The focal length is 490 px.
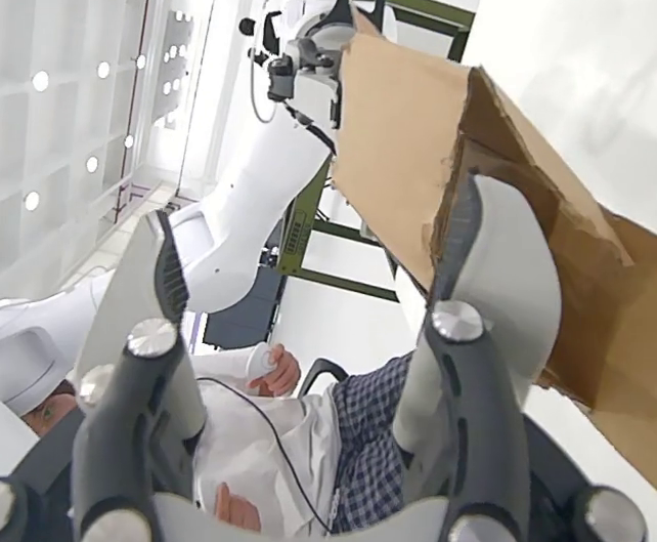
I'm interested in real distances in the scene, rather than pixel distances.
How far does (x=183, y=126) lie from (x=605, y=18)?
6.830 meters

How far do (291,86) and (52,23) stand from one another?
6.001 metres

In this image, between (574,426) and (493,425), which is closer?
(493,425)

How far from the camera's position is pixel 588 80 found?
0.376m

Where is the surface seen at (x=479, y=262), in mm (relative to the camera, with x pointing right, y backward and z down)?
(28, -91, -2)

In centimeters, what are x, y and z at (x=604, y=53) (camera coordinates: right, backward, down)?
(22.0, -36.0, -17.2)

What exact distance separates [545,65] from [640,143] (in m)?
0.169

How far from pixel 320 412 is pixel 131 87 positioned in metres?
6.834

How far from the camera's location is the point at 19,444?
17.26 inches

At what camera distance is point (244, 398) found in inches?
38.60

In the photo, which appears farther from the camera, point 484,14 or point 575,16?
point 484,14

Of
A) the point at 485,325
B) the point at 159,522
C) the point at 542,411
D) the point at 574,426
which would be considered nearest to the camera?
the point at 159,522

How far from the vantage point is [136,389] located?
0.079 metres

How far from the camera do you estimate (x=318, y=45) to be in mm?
273

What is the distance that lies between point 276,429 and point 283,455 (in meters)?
0.049

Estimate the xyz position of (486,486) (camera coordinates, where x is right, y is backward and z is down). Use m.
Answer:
(0.021, -0.067, 0.028)

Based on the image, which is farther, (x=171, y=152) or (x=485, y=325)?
(x=171, y=152)

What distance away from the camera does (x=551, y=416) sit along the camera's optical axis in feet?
1.237

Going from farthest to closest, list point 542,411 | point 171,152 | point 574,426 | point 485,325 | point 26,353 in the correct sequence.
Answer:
point 171,152 → point 26,353 → point 542,411 → point 574,426 → point 485,325

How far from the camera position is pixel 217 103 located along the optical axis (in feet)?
20.251

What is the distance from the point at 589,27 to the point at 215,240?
0.415m

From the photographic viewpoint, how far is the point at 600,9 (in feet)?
1.205

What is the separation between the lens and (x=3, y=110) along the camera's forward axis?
181.20 inches
